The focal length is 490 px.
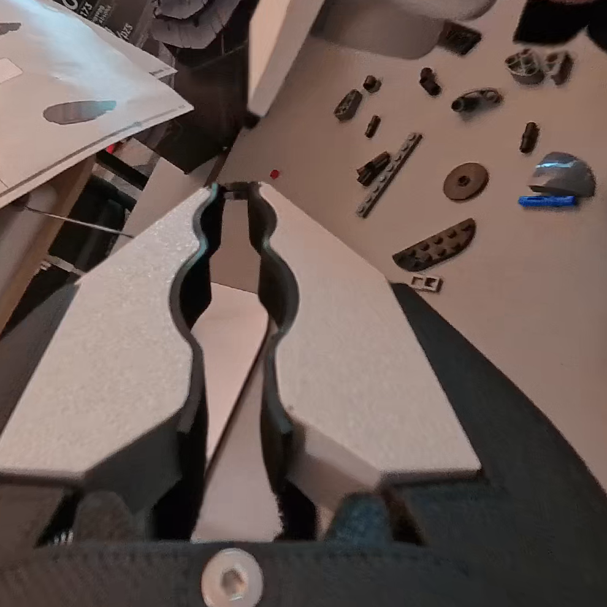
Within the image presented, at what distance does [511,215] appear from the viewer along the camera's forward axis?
25.8cm

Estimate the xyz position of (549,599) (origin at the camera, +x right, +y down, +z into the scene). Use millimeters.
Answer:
(25, 30, 60)

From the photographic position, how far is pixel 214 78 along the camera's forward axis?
471 millimetres

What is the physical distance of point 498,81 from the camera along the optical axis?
295mm

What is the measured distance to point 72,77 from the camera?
27.4 centimetres

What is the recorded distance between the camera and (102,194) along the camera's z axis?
1.265 meters

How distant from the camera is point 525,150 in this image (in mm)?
264

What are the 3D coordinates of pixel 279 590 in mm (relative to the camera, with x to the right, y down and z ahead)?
(-3, 27, 53)

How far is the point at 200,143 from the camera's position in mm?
491

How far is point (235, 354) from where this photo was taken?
13.82 inches

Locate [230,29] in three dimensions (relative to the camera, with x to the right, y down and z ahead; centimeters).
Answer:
(-7.6, -28.6, 46.8)

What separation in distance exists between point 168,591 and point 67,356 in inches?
1.59

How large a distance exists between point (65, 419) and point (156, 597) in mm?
29

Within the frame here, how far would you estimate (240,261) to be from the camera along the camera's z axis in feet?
1.307
